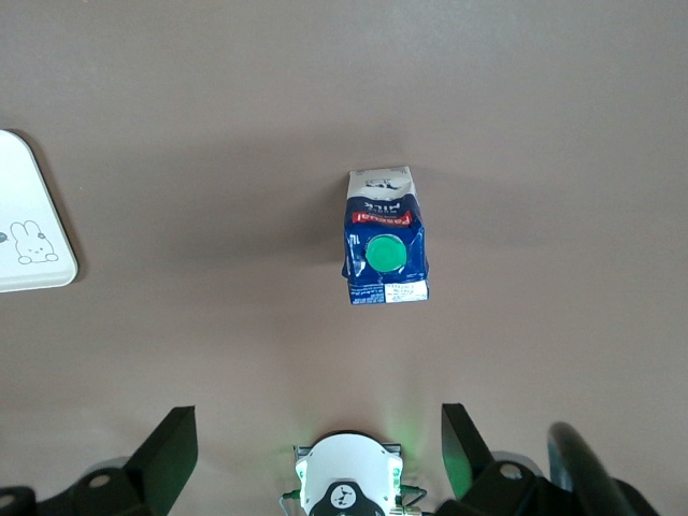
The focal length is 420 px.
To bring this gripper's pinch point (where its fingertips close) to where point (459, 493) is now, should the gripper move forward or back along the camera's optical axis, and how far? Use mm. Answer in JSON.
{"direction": "back", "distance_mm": 75}

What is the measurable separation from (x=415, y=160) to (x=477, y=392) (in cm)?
39.4

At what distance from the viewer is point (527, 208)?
0.546 meters

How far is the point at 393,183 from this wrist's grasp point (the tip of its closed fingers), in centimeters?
34.2

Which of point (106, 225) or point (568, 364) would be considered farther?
point (568, 364)

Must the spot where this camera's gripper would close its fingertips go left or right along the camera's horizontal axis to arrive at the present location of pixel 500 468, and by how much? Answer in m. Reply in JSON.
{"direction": "right", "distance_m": 0.050}

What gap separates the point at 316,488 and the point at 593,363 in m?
0.476

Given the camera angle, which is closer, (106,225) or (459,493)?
(459,493)

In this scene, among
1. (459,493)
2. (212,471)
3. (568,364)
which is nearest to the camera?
(459,493)

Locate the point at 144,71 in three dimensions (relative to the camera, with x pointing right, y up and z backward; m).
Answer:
(-0.241, 0.225, -0.492)

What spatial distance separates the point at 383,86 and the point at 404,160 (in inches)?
3.64

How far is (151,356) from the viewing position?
26.15 inches

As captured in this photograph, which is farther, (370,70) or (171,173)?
(171,173)

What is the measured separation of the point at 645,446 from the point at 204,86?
896 mm

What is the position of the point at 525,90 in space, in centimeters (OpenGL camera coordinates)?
(21.1, 20.0, -48.8)

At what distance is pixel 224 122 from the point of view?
1.685ft

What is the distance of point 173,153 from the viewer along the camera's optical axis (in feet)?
1.742

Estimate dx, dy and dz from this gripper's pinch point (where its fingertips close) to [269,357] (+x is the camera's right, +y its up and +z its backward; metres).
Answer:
(-0.111, -0.095, -0.494)

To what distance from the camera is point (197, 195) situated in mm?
553

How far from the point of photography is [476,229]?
1.840ft

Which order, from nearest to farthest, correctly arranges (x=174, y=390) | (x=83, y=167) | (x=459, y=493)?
(x=459, y=493) < (x=83, y=167) < (x=174, y=390)

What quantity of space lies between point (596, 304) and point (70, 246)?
0.760 m

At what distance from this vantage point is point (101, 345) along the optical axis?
0.659 m

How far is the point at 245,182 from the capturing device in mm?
544

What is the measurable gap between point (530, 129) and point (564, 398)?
44.1 centimetres

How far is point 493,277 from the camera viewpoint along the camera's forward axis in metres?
0.590

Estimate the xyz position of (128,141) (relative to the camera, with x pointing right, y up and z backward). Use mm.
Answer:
(-278, 151, -526)
